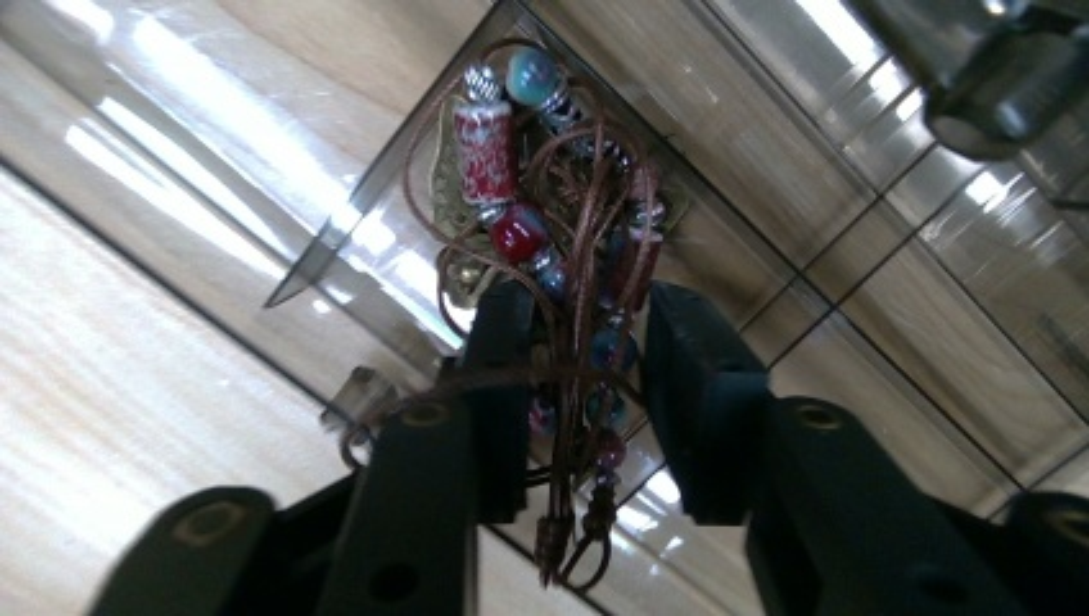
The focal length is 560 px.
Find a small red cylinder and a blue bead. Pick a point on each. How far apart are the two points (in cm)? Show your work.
Small red cylinder: pixel (481, 119), depth ≈ 8.5 cm
Blue bead: pixel (530, 70), depth ≈ 8.9 cm
Gap in the image plane ≈ 1.2 cm
Depth gap = 8.9 − 8.5 = 0.4 cm
Straight-line distance = √(gap in the image plane² + depth gap²) = √(1.2² + 0.4²) = 1.3 cm
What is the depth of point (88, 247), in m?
0.112
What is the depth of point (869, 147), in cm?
10.6
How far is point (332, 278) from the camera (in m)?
0.113
